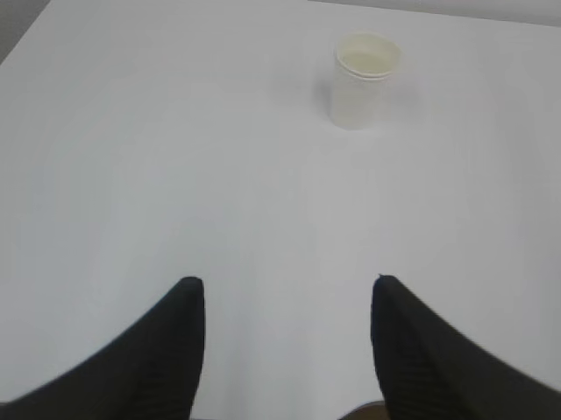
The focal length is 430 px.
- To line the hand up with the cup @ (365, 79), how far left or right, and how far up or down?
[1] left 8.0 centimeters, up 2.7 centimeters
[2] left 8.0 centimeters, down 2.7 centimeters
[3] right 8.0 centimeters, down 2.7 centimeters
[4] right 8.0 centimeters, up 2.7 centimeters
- [4]
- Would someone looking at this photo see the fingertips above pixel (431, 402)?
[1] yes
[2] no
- [1]
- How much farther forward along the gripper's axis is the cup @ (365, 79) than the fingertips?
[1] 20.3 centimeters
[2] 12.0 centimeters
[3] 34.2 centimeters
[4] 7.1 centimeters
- [3]
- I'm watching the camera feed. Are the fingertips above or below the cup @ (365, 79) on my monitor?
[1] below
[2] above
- [1]
